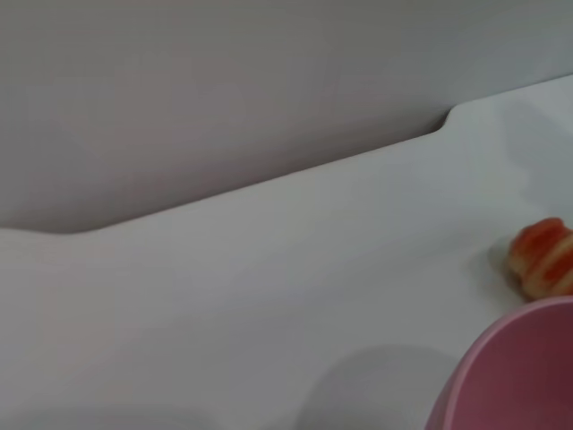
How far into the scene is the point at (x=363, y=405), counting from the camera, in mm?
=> ~279 mm
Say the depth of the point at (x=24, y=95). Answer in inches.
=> ~10.6 in
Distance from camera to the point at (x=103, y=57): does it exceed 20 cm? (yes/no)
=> Yes
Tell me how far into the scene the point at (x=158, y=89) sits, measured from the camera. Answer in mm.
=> ~310 mm
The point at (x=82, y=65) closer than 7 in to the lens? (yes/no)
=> No
